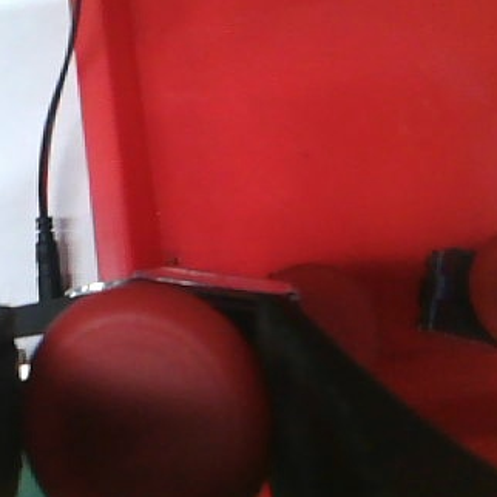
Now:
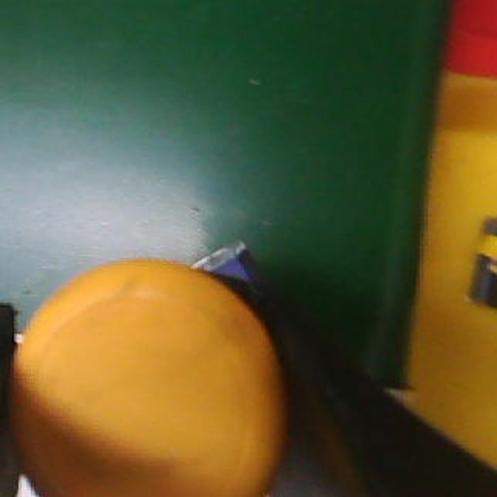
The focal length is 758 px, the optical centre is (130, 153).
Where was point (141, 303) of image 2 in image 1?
moved
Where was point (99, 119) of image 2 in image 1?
out of view
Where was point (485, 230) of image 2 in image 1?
out of view
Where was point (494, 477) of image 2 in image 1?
on the gripper
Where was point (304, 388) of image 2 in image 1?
on the gripper
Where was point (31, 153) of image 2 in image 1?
out of view
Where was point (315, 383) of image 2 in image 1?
on the gripper
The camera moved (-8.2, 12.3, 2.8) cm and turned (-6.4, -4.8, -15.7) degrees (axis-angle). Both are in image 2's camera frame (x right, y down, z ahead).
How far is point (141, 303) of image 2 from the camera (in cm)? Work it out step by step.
Same point in image 1: it moved, so can't triangulate
Depth ≈ 9.3 cm
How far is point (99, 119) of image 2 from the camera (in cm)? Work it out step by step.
Same point in image 1: out of view, so can't triangulate
Depth ≈ 21.7 cm
